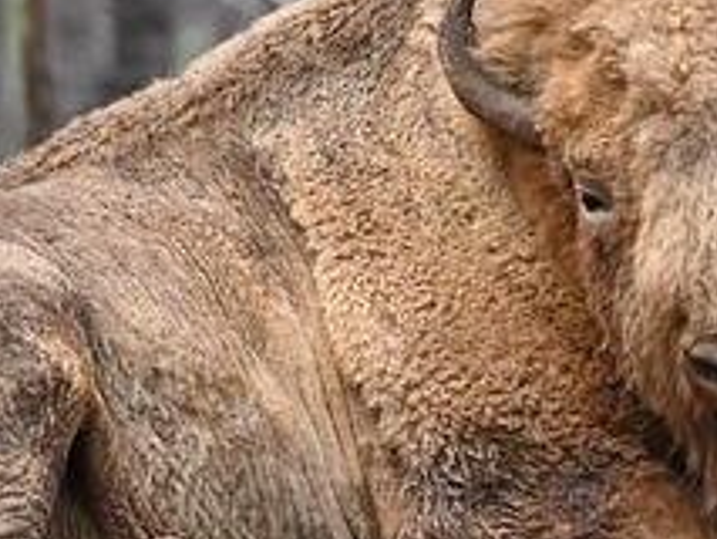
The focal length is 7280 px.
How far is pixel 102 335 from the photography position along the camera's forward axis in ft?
47.9

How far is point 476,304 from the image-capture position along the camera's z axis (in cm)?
1473

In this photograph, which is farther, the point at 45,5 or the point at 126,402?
the point at 45,5

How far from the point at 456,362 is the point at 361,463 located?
0.31 m

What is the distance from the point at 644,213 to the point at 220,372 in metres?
1.31

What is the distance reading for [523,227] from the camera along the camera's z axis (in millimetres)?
14782

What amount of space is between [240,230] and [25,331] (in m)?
1.21

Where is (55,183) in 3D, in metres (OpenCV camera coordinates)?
(-0.65, -0.18, 15.57)

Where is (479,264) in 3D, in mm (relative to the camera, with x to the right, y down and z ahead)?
(247, -10, 14830)

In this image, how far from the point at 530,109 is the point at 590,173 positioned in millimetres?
390

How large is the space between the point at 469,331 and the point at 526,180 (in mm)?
345

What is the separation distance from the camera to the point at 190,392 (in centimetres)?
1473

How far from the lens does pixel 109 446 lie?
14.5 metres

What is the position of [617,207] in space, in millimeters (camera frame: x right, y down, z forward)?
(503, -121, 14110)

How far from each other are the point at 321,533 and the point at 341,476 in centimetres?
12

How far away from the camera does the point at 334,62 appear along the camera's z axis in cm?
1562

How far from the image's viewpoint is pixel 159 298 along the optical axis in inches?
588

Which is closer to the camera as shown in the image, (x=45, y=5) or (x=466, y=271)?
(x=466, y=271)

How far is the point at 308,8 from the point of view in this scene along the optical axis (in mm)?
15907

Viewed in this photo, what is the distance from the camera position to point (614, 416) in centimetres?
1446

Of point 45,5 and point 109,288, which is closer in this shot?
point 109,288
